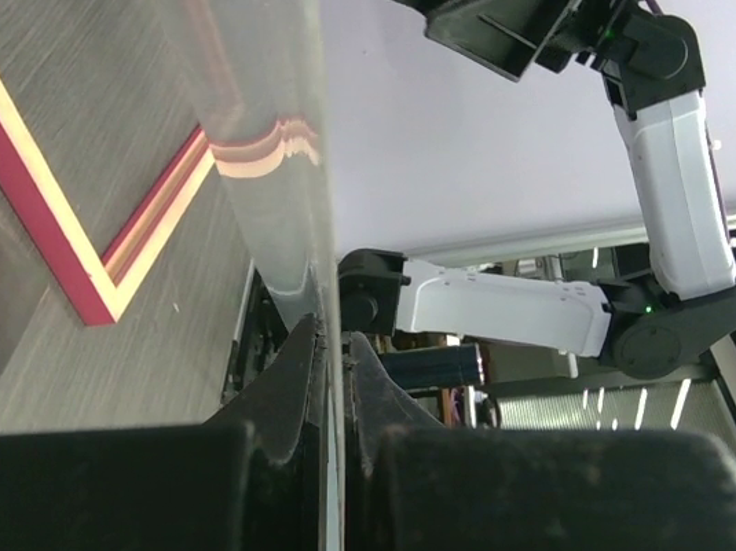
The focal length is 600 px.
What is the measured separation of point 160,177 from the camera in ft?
1.468

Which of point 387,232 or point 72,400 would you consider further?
point 387,232

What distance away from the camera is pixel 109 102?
39.3 centimetres

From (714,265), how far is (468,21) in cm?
33.0

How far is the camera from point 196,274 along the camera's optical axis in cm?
48.8

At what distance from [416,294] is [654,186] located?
0.224 m

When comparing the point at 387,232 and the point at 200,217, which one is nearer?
the point at 200,217

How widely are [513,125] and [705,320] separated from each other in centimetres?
39.0

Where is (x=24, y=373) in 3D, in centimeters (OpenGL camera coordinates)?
(-16.9, -4.8, -28.7)

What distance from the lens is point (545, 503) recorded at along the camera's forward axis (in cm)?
3.2

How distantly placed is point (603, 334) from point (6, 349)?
479 millimetres

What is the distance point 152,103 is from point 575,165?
0.622 metres

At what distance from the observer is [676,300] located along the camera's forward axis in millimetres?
551

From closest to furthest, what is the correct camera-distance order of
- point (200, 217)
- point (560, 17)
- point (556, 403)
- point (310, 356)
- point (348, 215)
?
point (310, 356) < point (560, 17) < point (200, 217) < point (348, 215) < point (556, 403)

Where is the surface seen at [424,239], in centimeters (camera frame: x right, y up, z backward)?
(9.0, 5.8, -96.2)

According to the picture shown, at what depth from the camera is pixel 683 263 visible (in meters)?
0.527

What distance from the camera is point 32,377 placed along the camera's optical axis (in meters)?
0.292

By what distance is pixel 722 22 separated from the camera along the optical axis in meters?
0.708

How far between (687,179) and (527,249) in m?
0.458

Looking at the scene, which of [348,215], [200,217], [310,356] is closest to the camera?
[310,356]

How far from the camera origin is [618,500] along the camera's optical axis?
0.106 ft

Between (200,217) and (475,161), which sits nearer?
(200,217)

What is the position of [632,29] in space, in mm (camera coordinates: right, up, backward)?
(196, 183, -441)
